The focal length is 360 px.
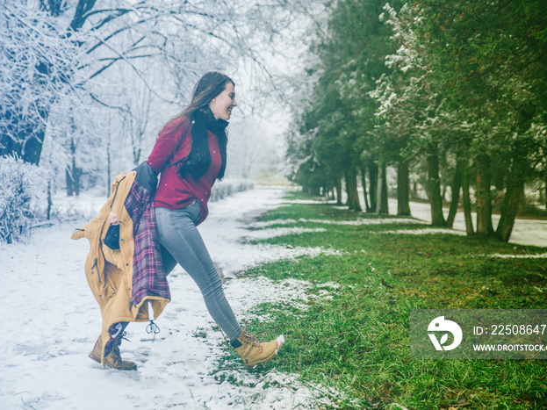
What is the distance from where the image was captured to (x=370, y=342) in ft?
10.7

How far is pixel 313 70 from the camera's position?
1568 centimetres

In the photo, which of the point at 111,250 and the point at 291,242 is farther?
the point at 291,242

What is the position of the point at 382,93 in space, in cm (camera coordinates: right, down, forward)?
(279, -286, 928)

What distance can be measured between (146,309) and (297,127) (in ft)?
61.9

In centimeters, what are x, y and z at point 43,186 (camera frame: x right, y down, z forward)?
(-563, -45, 879)

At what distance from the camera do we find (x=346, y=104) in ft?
49.0

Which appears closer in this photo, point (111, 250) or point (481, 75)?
point (111, 250)

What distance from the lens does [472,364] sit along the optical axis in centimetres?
286

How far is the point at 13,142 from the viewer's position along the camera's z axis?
802 cm

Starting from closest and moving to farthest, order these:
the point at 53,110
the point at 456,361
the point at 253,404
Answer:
the point at 253,404 < the point at 456,361 < the point at 53,110

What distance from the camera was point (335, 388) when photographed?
2571 millimetres

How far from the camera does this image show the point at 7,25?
20.6 ft

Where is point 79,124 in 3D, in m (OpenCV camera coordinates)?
(-4.83, -2.01, 8.95)

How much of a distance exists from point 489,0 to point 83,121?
8718 mm

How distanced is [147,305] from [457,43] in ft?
15.8

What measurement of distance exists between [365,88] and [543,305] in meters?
9.22

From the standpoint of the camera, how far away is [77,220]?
11.2 metres

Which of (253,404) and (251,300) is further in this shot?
(251,300)

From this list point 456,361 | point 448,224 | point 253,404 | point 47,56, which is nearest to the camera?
point 253,404

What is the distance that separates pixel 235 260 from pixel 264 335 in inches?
143

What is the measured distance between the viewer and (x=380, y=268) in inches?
251

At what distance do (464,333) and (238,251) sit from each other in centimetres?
516
